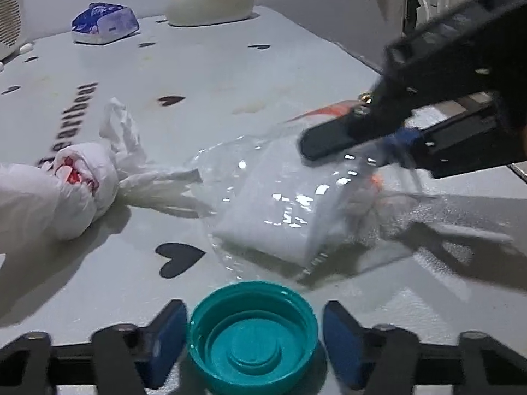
Assuming the axes x right, y down, z forward, what is the location of the blue tissue pack in inches relative to the camera?
Answer: (-10.6, -13.5, 25.1)
